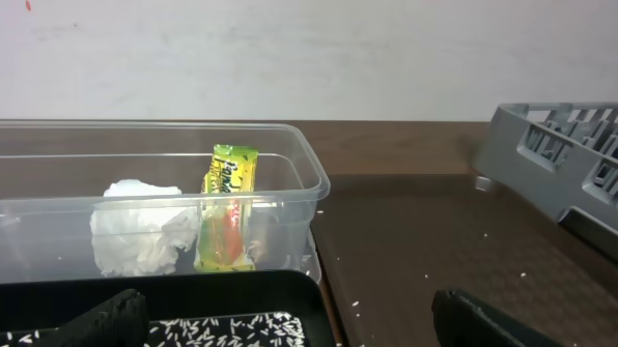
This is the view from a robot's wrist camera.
I need to move sideways to line up with the tissue, and the move is 0.10m left.
The fingertips would come level with the tissue after a forward move of 0.13m.
